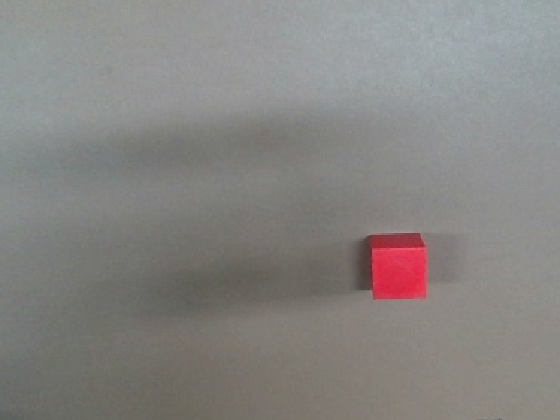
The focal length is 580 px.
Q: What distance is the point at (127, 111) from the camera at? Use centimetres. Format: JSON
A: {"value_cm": 39.9}
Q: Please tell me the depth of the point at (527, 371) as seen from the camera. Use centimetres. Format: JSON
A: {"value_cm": 41.0}
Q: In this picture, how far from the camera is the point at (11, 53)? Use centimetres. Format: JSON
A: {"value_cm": 39.9}
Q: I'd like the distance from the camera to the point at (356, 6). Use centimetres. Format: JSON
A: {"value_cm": 36.8}
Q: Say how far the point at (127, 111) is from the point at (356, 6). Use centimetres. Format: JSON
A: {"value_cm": 16.6}
